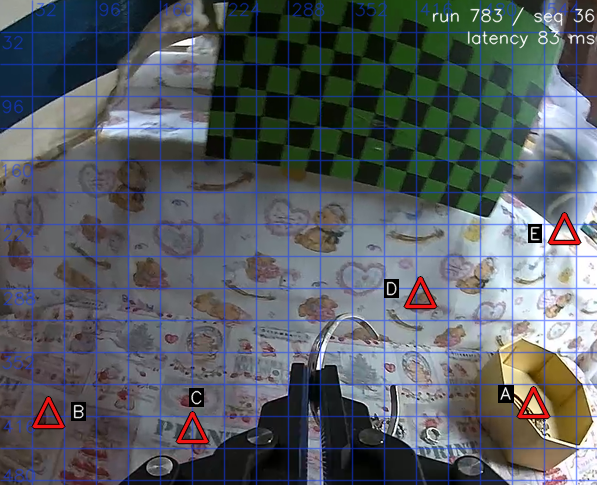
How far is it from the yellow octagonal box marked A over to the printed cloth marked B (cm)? 40.6
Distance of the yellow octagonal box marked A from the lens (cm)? 21.9
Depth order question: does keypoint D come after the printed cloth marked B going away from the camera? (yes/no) Yes
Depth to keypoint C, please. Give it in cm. 16.2
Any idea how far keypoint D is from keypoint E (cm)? 15.9
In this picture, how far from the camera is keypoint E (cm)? 22.2
